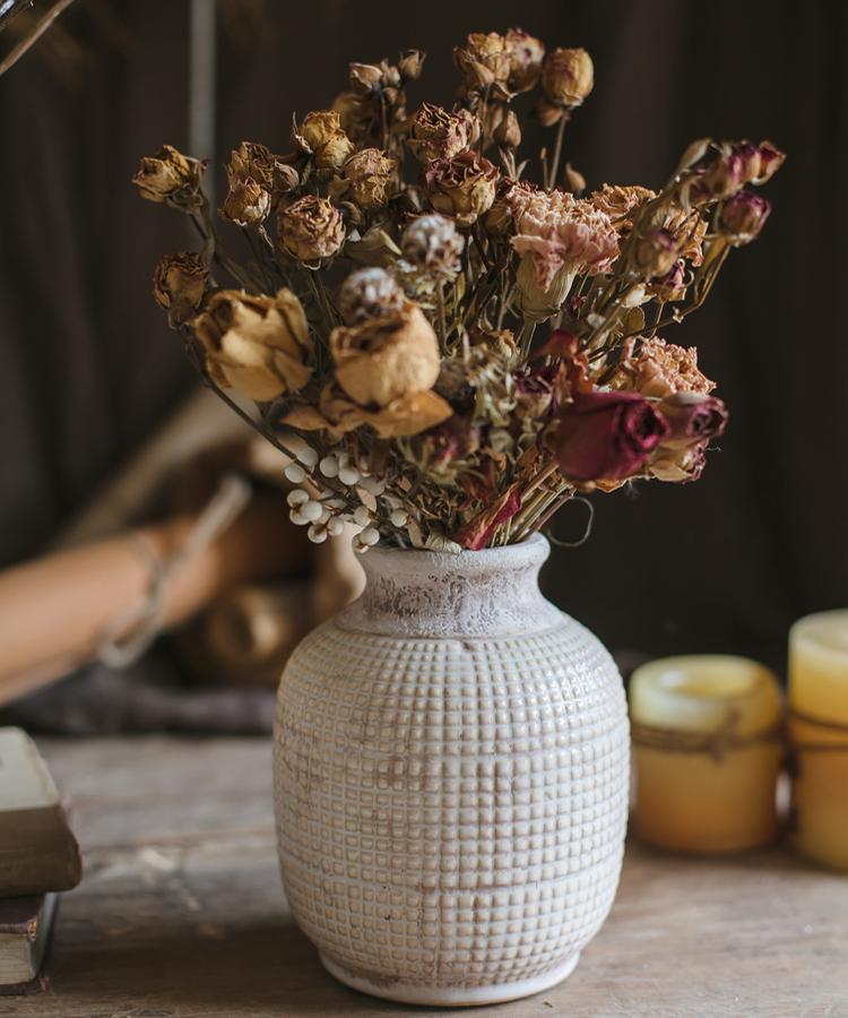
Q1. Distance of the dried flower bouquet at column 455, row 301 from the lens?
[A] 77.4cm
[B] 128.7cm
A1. A

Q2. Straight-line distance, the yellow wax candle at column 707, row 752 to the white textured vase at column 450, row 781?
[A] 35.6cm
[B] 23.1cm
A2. B

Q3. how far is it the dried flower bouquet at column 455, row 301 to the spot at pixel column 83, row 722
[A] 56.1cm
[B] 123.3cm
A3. A

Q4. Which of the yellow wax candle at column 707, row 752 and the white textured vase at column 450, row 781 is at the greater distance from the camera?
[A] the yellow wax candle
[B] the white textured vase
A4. A

